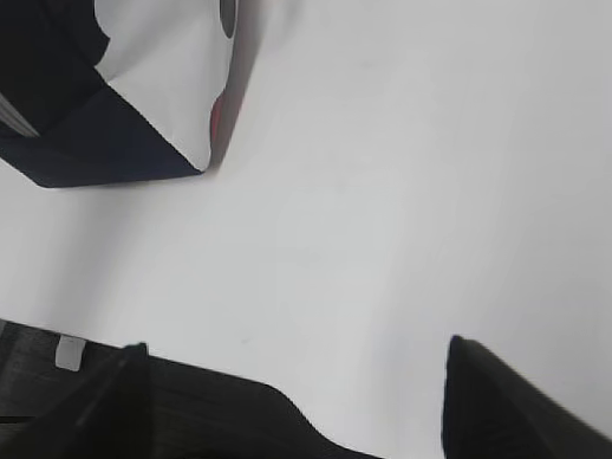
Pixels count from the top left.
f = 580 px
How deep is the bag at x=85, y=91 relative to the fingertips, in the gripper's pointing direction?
26.9cm
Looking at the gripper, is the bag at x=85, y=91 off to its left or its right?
left
